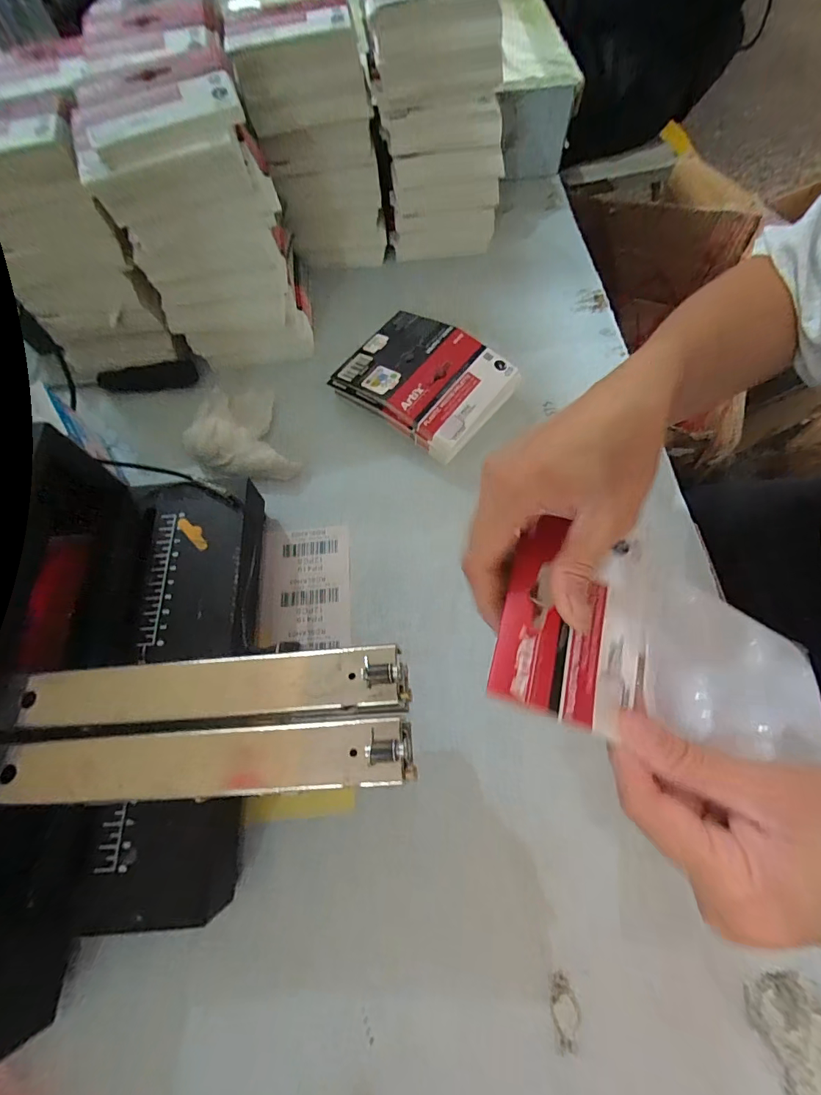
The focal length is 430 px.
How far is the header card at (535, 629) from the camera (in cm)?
19.7
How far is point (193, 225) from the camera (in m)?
0.30
